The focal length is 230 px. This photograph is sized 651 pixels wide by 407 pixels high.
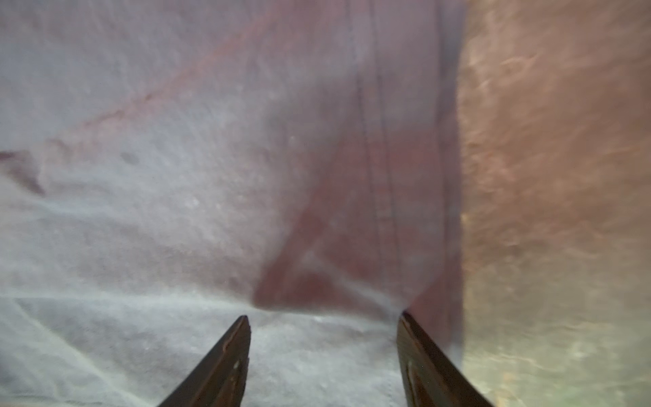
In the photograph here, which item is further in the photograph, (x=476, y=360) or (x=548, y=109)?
(x=476, y=360)

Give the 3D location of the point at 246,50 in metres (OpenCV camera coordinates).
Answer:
(-0.025, -0.047, 0.078)

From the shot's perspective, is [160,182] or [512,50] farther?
[160,182]

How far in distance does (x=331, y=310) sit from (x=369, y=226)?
0.137 ft

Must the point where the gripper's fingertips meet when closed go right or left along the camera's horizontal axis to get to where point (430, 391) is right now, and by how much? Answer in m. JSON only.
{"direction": "right", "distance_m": 0.034}

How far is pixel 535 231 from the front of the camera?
0.080m

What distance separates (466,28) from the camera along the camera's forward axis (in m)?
0.068

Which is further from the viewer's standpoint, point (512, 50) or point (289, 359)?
point (289, 359)

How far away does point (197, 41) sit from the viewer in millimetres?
79

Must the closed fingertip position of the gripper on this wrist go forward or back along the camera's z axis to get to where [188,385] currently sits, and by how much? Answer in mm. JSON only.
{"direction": "back", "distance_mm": 33}

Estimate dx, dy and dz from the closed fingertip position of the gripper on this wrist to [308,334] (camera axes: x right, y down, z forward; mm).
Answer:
(-5, 10, 15)

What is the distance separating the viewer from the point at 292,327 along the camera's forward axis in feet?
0.359

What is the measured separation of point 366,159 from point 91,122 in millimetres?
111

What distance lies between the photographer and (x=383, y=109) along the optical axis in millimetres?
77

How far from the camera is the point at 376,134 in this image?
0.080m

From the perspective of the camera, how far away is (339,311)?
0.102 meters

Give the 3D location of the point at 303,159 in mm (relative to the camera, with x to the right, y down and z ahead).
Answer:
(-7, -14, 86)

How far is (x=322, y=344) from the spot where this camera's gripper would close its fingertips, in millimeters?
21

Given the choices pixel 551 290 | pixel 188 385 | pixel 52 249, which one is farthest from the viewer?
pixel 52 249

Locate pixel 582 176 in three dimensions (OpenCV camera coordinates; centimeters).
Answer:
(8.4, -0.7, 7.3)

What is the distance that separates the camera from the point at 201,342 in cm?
12.0

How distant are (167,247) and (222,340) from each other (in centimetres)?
5.1

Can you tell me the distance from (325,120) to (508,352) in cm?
11.5

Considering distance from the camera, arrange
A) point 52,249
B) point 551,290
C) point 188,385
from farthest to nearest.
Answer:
point 52,249, point 551,290, point 188,385

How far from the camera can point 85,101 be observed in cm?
9.0

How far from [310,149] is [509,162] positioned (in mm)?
67

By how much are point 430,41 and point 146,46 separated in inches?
3.82
